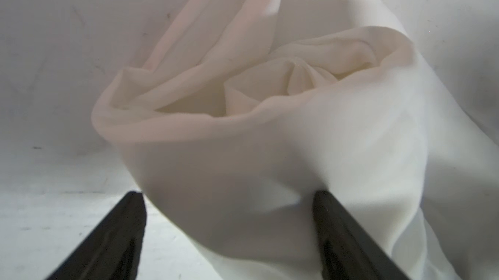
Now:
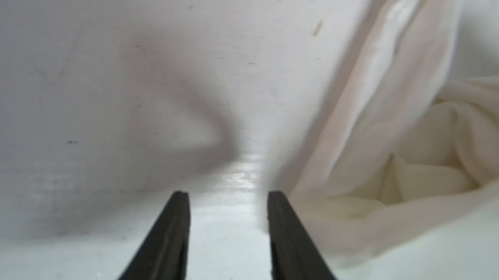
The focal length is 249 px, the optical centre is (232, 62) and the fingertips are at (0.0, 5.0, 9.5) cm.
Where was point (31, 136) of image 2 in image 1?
[1, 142]
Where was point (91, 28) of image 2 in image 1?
[57, 51]
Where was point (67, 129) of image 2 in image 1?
[33, 136]
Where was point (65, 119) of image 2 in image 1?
[31, 128]
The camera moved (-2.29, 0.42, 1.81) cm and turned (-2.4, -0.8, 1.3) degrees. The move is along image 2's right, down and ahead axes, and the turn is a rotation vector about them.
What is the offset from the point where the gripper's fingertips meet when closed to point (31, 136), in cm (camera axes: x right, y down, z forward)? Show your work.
Same point in image 1: (1, 142)
Lens distortion: small
Corrected for the turn = (1, 142) rotated by (2.4, 0.8, -1.3) degrees = (12, 135)
Parallax in x = 12 - 31 = -19 px
Pixels from centre = 12 - 232 = -220 px
Depth = (focal length * move right - pixels from centre * move ahead) / parallax = (249 * (-2.29) - (-220) * 1.81) / (-19) = (-570.21 - (-398.2)) / (-19) = -172.01 / (-19) = 9.1 cm
Right of the camera ~ -7.3 cm
Down from the camera ~ 2.5 cm
From the fingertips = (right, down, depth) - fingertips = (-7.3, 2.5, 9.1) - (0.0, 5.0, 9.5) = (-7.3, -2.5, -0.4) cm
Between the fingers? no
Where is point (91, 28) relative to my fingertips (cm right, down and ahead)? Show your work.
Same point in image 1: (57, 51)
Lens distortion: small
Corrected for the turn = (57, 51) rotated by (2.4, 0.8, -1.3) degrees = (61, 45)
Parallax in x = 61 - 91 = -30 px
Pixels from centre = 61 - 232 = -171 px
Depth = (focal length * move right - pixels from centre * move ahead) / parallax = (249 * (-2.29) - (-171) * 1.81) / (-30) = (-570.21 - (-309.51)) / (-30) = -260.7 / (-30) = 8.7 cm
Right of the camera = (x - centre x) * depth / focal length = (91 - 232) * 8.7 / 249 = -4.9 cm
Down from the camera = (y - centre y) * depth / focal length = (28 - 62) * 8.7 / 249 = -1.2 cm
From the fingertips = (right, down, depth) - fingertips = (-4.9, -1.2, 8.7) - (0.0, 5.0, 9.5) = (-4.9, -6.2, -0.8) cm
Between the fingers? no
